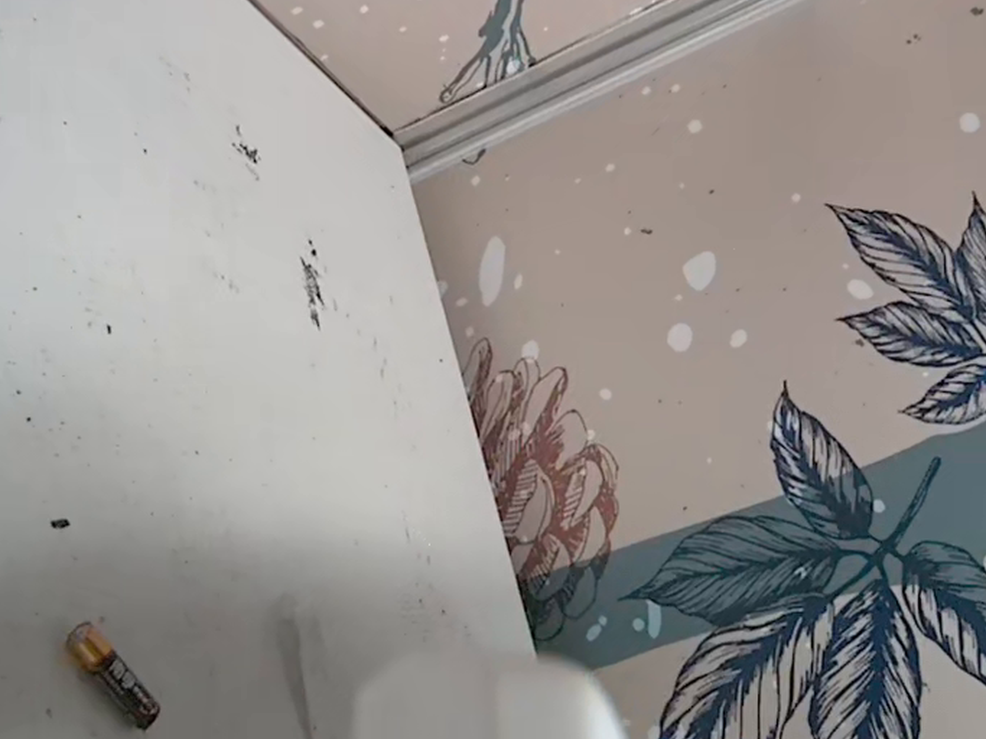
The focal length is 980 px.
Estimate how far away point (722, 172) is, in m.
0.907
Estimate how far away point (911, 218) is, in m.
0.833
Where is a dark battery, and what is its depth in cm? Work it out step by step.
Position in the image: (104, 664)
Opposite edges: (74, 626), (149, 725)
Size in pixels = sqrt((149 - 74)^2 + (725 - 626)^2) = 124 px
Real size ≈ 4.4 cm
Depth = focal length * real size / size in pixels = 980 * 4.4 / 124 = 34.8 cm
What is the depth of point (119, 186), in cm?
46.4
